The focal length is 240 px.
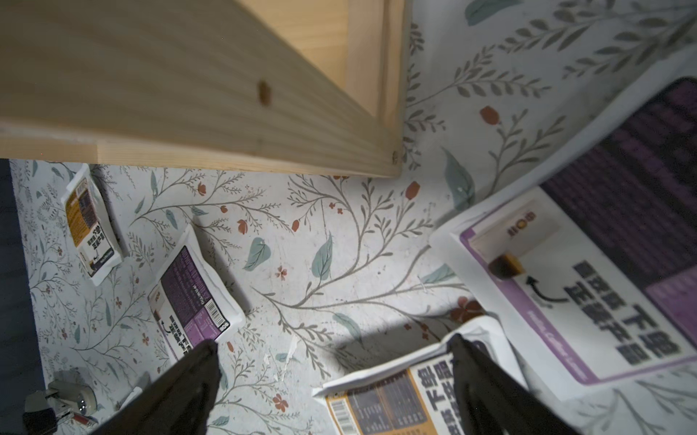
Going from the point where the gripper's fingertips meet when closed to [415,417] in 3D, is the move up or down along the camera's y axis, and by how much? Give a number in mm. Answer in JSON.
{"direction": "down", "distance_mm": 56}

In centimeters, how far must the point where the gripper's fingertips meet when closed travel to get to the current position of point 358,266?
6.9

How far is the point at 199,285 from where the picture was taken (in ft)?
0.70

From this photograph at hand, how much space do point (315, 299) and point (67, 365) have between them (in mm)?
496

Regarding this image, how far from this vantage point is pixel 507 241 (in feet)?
0.37

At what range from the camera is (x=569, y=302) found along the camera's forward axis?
0.11 metres

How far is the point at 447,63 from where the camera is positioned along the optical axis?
12.8 cm

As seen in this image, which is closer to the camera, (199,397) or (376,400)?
(199,397)

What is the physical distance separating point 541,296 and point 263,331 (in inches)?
7.39

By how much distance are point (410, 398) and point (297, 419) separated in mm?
109

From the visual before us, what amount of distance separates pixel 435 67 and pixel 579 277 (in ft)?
0.37

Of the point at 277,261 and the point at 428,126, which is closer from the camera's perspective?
the point at 428,126

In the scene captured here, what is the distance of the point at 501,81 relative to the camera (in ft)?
0.39

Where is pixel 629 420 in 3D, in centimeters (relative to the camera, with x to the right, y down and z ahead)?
(13.2, 8.7, 11.1)

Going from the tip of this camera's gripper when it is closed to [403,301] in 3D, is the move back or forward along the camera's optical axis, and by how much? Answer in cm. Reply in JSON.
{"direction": "forward", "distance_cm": 5.5}

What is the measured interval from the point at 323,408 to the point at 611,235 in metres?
0.19

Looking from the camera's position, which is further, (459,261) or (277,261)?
(277,261)

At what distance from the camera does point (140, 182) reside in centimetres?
26.2

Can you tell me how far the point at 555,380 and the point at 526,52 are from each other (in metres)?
0.15

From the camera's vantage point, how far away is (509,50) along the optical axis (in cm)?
11.6

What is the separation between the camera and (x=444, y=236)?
0.13 metres

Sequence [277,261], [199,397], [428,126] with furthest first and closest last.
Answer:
[277,261], [428,126], [199,397]

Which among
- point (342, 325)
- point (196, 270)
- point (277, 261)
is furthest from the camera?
point (196, 270)

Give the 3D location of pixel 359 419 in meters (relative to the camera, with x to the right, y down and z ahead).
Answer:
(0.013, 0.118, 0.149)

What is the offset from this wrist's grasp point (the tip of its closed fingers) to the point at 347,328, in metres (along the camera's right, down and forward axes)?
(0.006, 0.024, 0.073)

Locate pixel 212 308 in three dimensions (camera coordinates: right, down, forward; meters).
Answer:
(-0.108, 0.077, 0.211)

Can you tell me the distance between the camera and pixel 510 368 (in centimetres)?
12.6
